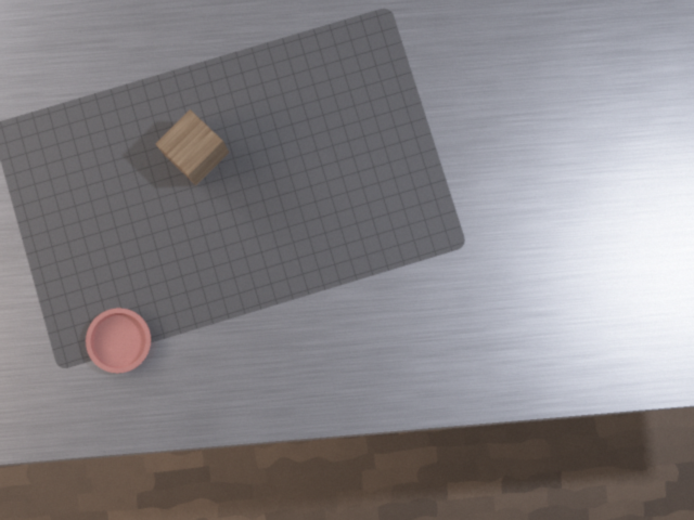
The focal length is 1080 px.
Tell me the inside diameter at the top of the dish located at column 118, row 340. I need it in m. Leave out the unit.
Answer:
0.05
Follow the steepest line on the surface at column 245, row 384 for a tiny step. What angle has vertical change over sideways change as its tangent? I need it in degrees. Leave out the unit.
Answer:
0
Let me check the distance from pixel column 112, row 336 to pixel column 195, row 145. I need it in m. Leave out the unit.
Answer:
0.20
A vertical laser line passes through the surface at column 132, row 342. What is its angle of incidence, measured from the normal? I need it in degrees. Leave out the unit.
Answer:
0
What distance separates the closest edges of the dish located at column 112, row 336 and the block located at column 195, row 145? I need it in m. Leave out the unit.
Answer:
0.14
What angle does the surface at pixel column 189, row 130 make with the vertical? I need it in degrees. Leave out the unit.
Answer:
90
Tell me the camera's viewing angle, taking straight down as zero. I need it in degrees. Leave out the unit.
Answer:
6
